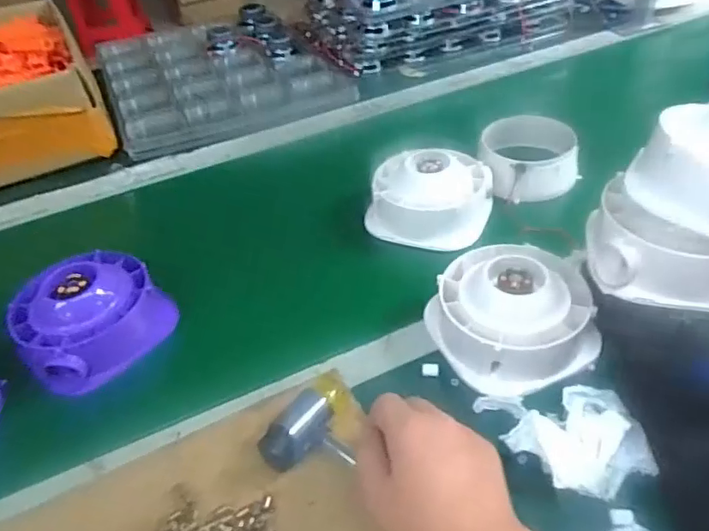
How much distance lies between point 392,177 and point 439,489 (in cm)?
39.6

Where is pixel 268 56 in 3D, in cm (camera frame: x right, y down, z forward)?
(-15.3, -37.2, 101.3)

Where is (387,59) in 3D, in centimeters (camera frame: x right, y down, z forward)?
(5.6, -35.5, 97.7)

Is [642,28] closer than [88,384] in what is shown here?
No

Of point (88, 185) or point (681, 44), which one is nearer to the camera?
point (88, 185)

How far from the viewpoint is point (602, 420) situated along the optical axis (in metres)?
0.42

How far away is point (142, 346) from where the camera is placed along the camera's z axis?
57.8 cm

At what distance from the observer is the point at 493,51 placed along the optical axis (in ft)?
3.51

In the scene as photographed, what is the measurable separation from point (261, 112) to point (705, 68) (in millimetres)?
963

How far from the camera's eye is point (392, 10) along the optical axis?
917 mm

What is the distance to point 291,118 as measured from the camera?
2.900ft

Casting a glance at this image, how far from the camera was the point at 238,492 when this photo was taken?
43.0 cm

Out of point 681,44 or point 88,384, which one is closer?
point 88,384

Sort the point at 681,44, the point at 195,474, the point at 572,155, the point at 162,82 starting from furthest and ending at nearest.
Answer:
the point at 681,44 → the point at 162,82 → the point at 572,155 → the point at 195,474

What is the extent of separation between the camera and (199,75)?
38.99 inches

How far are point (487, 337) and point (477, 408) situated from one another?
0.06 m

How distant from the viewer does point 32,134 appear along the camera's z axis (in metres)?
0.88

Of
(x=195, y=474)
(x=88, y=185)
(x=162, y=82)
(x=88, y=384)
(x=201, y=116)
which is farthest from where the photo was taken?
(x=162, y=82)

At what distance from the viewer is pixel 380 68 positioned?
995mm

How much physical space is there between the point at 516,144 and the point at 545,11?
0.49m

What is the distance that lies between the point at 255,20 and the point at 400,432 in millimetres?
941

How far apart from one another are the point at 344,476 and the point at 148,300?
0.27 meters

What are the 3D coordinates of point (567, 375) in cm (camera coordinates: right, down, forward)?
(18.2, 9.4, 48.2)
